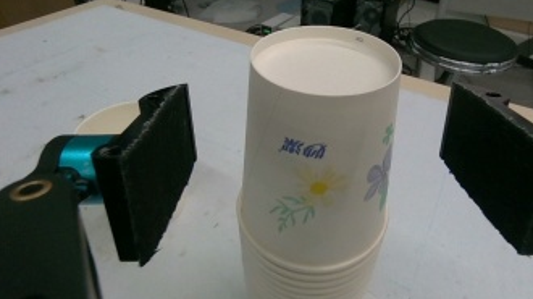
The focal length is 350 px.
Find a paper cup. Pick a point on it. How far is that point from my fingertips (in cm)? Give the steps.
Where the fingertips would meet: at (318, 150), depth ≈ 11.2 cm
Paper cup: at (325, 68), depth ≈ 12.6 cm
Ahead = object depth - fingertip depth = 12.6 - 11.2 = 1.4 cm
Right of the fingertips ≈ 0.4 cm
Down from the fingertips ≈ -2.8 cm
Straight-line distance = √(ahead² + right² + down²) = √(1.4² + 0.4² + (-2.8)²) = 3.2 cm
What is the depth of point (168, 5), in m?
1.474
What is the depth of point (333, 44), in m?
0.142
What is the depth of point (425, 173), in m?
0.324
